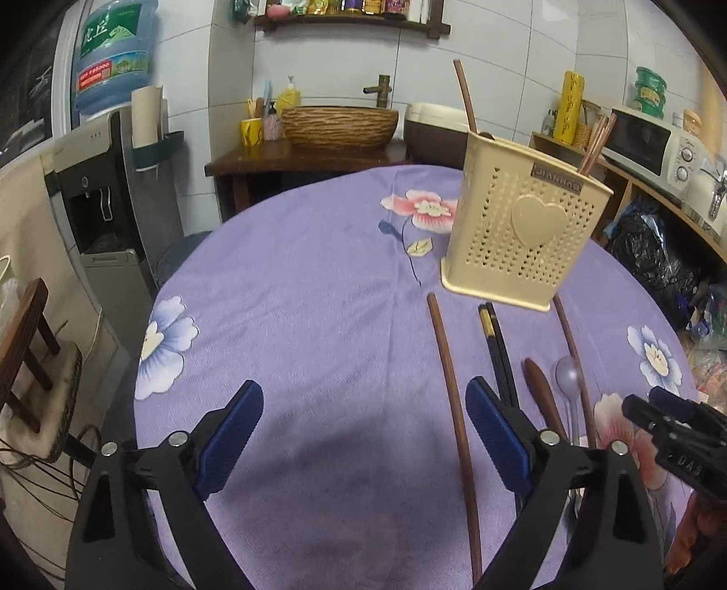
How do the spot at pixel (432, 135) and the spot at pixel (325, 429) compare, which is closer to the camera?
the spot at pixel (325, 429)
which one closer to camera, the spot at pixel (397, 470) or the spot at pixel (223, 443)?
the spot at pixel (223, 443)
Based on this photo, what's the distance between the spot at pixel (397, 470) and the spot at pixel (579, 281)?
approximately 370 mm
what depth is the spot at pixel (579, 281) at
approximately 321 mm
How far apart are the spot at pixel (223, 443) and the spot at pixel (432, 135) in real space, point to point?
approximately 779 mm
is the spot at pixel (328, 154) further away than 500 mm from cam
Yes or no?
yes
Taking depth into account, what's the distance between the spot at pixel (328, 154) and the spot at pixel (532, 358)?
approximately 723 mm
